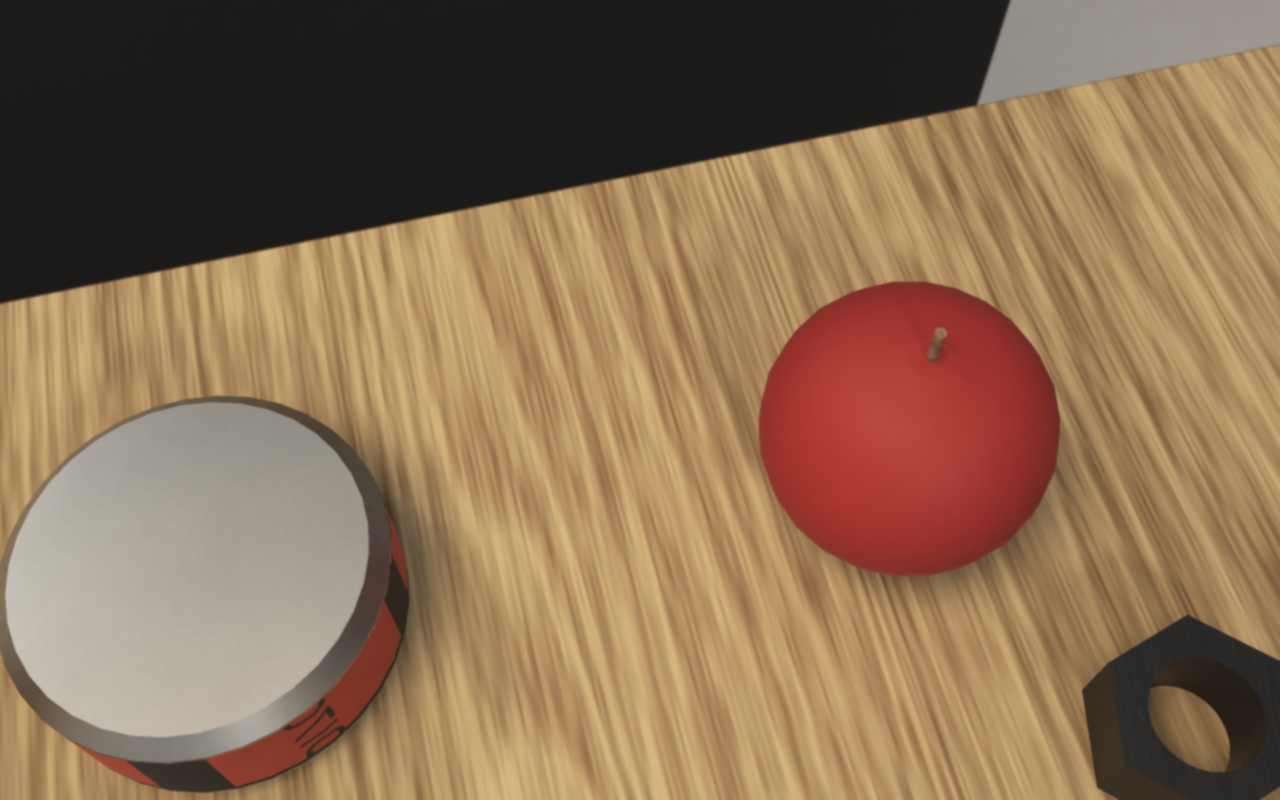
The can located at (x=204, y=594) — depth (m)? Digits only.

0.283

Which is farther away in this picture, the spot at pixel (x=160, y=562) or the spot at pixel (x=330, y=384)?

spot at pixel (x=330, y=384)

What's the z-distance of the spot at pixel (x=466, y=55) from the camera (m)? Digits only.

0.669

